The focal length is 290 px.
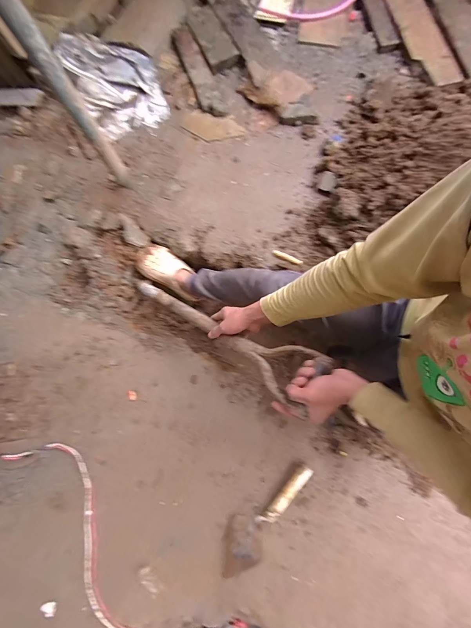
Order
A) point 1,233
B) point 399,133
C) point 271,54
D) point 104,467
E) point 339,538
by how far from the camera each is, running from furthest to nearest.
point 271,54 > point 1,233 > point 399,133 > point 104,467 > point 339,538

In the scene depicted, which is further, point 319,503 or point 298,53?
point 298,53

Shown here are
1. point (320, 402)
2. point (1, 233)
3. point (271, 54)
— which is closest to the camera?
point (320, 402)

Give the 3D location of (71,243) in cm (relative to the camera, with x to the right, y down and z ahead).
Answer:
(-55.9, -24.2, 99.3)

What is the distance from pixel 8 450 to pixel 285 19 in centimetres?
183.5

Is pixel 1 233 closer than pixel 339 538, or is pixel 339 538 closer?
pixel 339 538

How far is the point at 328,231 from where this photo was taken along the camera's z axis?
0.901m

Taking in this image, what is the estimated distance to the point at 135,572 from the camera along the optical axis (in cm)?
72.7

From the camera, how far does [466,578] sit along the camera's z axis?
2.254 ft

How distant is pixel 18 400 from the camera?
85.8 centimetres

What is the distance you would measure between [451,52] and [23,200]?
5.569ft

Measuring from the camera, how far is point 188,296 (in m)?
1.024

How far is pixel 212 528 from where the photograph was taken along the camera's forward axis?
0.743 meters

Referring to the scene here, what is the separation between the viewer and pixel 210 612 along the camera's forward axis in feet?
2.317

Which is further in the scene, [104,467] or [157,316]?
[157,316]

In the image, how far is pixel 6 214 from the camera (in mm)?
1020

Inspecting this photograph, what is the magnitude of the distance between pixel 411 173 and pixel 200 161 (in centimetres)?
67.9

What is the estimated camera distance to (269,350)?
22.67 inches

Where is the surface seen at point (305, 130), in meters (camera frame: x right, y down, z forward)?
(0.251, -0.653, 1.036)

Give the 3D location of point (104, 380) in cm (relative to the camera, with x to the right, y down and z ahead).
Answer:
(-38.1, 19.3, 84.8)

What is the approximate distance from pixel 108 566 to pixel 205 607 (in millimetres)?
258

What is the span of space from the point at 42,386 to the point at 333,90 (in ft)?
4.796

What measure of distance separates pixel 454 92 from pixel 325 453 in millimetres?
1351
